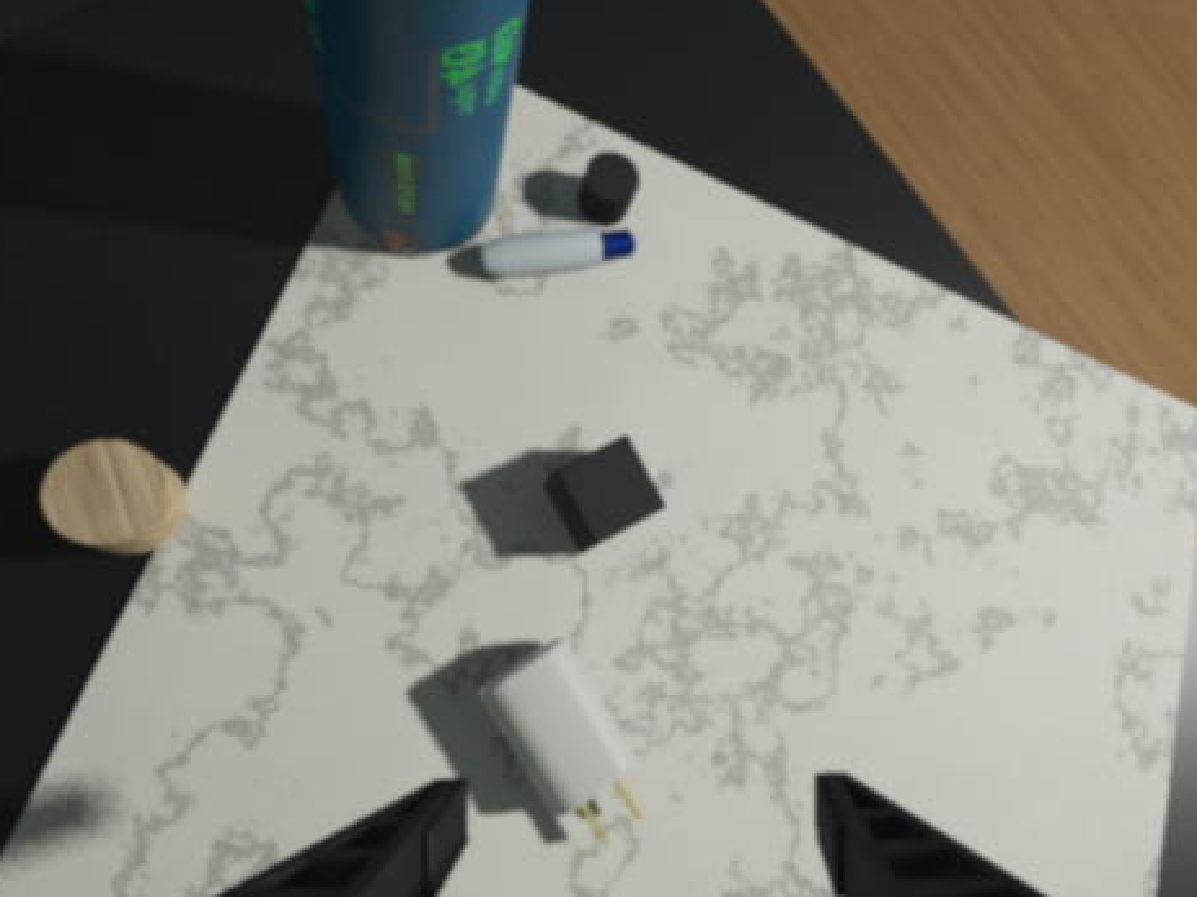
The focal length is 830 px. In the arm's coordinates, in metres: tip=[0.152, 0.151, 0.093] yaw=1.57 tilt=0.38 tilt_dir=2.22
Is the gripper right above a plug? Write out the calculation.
Plug: at (559, 730)
Spot straight below the gripper: (555, 744)
Error right in the picture ~ 0.001 m
Error up in the picture ~ 0.004 m
Picture right, in the arm's axes = (cos(yaw), sin(yaw)) = (cos(1.57), sin(1.57)) = (0.001, 1.000)
Picture up, in the arm's axes = (-sin(yaw), cos(yaw)) = (-1.000, 0.001)
Move = error right * picture right + error up * picture up = 0.001 * (0.001, 1.000) + 0.004 * (-1.000, 0.001) = (-0.004, 0.001) m
New position = tip + move = (0.152, 0.151) + (-0.004, 0.001) = (0.148, 0.152) m
Distance to move = sqrt((-0.004)**2 + 0.001**2) = 0.004 m
Lined up (within 0.02 m)? 0.004 < 0.02, so yes
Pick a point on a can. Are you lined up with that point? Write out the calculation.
Can: at (414, 24)
Spot straight below the gripper: (555, 744)
Error right in the picture ~ -0.048 m
Error up in the picture ~ 0.162 m
Picture right, in the arm's axes = (cos(yaw), sin(yaw)) = (cos(1.57), sin(1.57)) = (0.001, 1.000)
Picture up, in the arm's axes = (-sin(yaw), cos(yaw)) = (-1.000, 0.001)
Move = error right * picture right + error up * picture up = -0.048 * (0.001, 1.000) + 0.162 * (-1.000, 0.001) = (-0.162, -0.048) m
New position = tip + move = (0.152, 0.151) + (-0.162, -0.048) = (-0.010, 0.103) m
Distance to move = sqrt((-0.162)**2 + (-0.048)**2) = 0.169 m
Lined up (within 0.02 m)? 0.169 >= 0.02, so no
